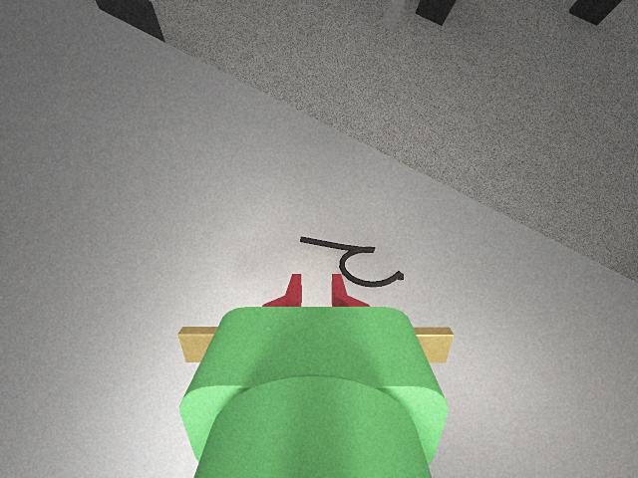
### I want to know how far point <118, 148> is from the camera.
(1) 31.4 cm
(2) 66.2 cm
(1) 31.4 cm

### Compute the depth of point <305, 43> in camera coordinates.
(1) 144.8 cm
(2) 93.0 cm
(1) 144.8 cm

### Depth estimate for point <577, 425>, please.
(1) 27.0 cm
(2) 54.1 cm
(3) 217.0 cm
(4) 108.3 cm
(1) 27.0 cm

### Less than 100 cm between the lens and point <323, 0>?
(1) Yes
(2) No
(2) No

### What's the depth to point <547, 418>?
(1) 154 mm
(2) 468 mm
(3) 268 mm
(3) 268 mm

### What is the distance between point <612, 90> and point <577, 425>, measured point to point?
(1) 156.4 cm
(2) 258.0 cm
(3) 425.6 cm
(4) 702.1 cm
(2) 258.0 cm

